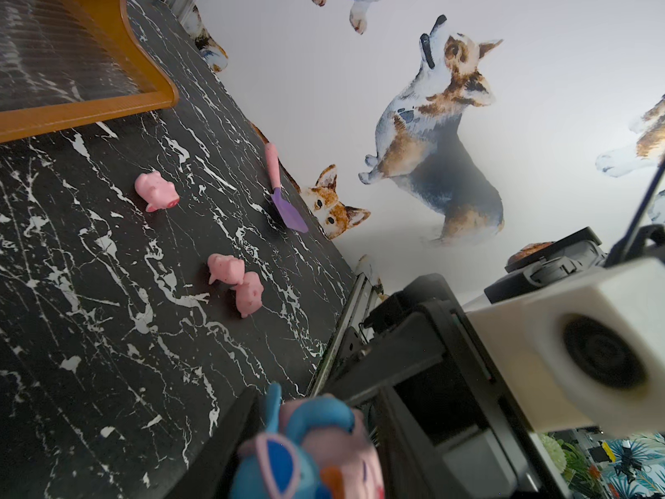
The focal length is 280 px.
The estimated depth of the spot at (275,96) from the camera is 63 cm.
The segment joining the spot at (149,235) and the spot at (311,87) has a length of 48 cm.
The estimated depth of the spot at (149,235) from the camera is 29 cm.
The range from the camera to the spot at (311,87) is 61 cm.
